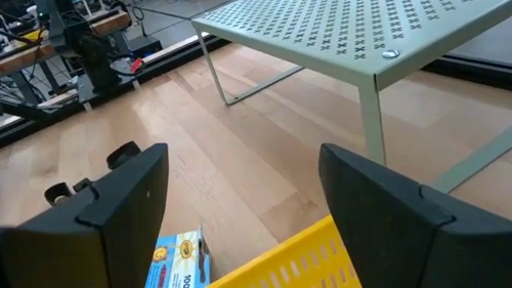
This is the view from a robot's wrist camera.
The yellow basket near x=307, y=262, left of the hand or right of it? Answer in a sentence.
To reach the yellow basket near x=307, y=262, the hand has to go right.
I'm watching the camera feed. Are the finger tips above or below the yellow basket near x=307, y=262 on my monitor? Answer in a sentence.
In the image, the finger tips are above the yellow basket near x=307, y=262.
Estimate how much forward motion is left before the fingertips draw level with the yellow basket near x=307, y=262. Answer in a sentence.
Looking down the gripper's axis, the fingertips are behind the yellow basket near x=307, y=262 by 5.8cm.
